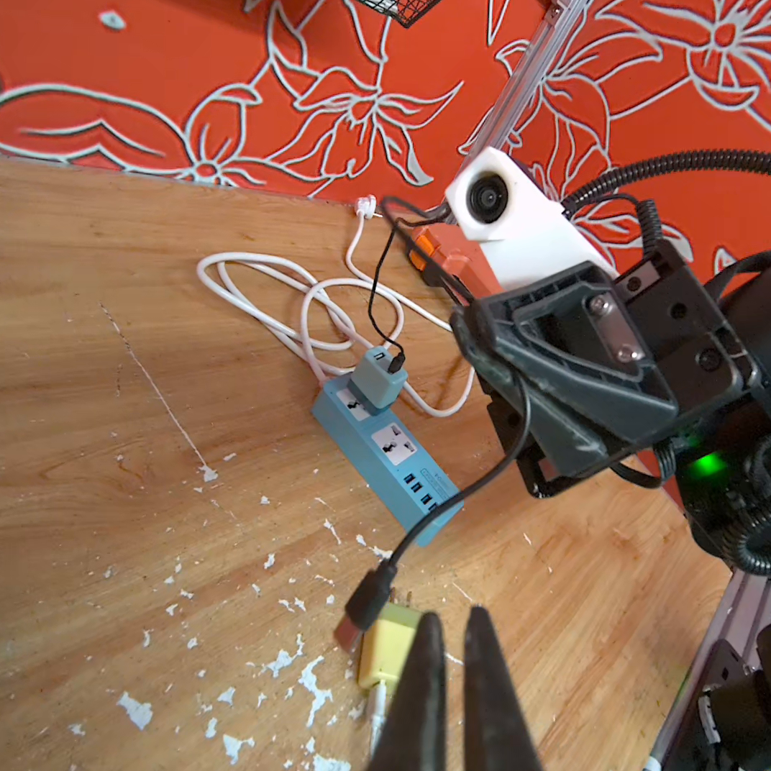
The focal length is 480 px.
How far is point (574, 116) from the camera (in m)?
0.800
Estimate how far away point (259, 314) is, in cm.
48.0
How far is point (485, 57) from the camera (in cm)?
77.5
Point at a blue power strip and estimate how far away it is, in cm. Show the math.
Location: (390, 460)
Endpoints: (326, 382), (432, 509)
Apparent size = sqrt((432 - 326)^2 + (509 - 382)^2) = 165 px
Actual size: about 14.1 cm
Depth = focal length * actual size / apparent size = 480 * 14.1 / 165 = 41.0 cm
